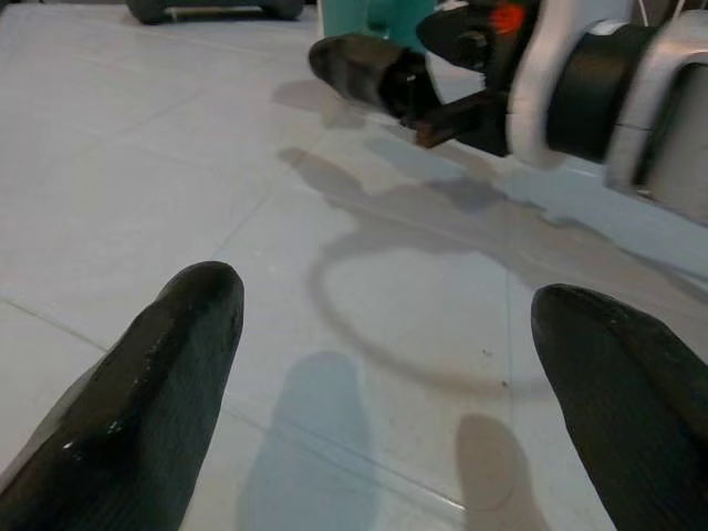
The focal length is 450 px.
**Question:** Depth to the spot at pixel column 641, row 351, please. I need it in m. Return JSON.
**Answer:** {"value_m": 0.070}

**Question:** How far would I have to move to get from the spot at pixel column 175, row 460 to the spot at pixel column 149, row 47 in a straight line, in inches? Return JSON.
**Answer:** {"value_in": 17.9}

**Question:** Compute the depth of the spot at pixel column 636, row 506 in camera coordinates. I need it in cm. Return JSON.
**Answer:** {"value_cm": 6.5}

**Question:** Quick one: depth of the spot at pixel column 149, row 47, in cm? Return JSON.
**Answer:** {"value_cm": 41.9}

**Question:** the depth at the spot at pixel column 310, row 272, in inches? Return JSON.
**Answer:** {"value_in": 7.1}

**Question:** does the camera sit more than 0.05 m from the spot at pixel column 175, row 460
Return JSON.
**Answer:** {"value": true}

